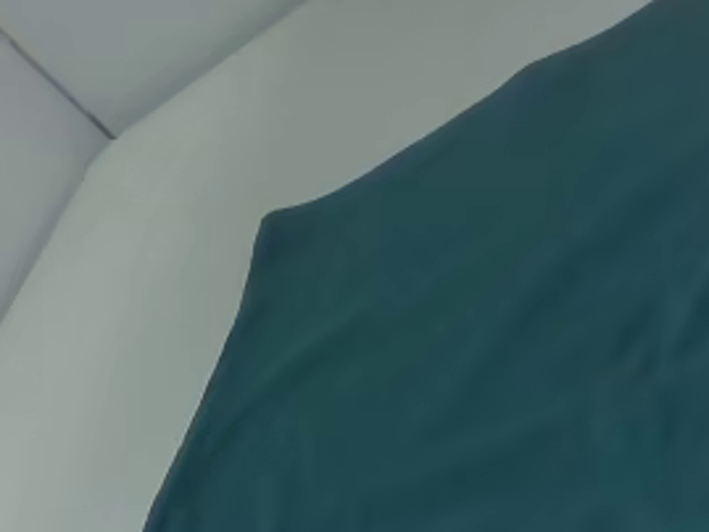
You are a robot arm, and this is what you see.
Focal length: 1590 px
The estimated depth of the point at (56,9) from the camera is 119.5 centimeters.
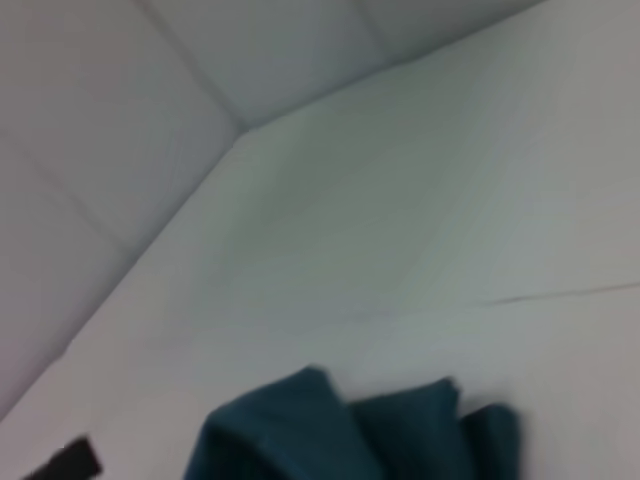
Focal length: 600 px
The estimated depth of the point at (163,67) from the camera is 113.4 centimeters.
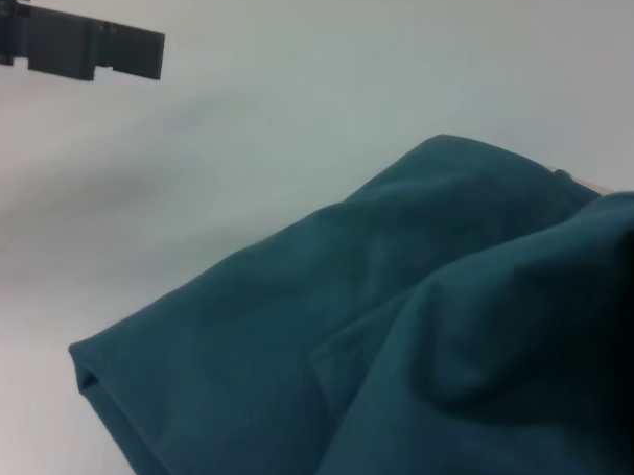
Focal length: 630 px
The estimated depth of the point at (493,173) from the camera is 30.0 centimeters.
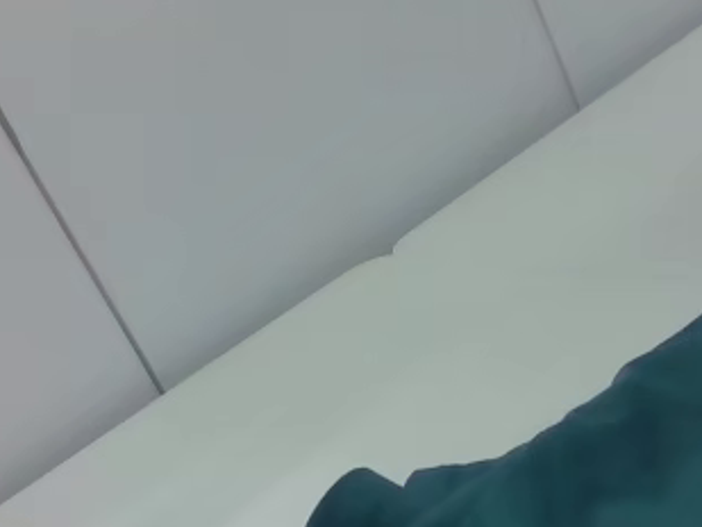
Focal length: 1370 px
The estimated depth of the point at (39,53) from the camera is 86.6 centimeters.
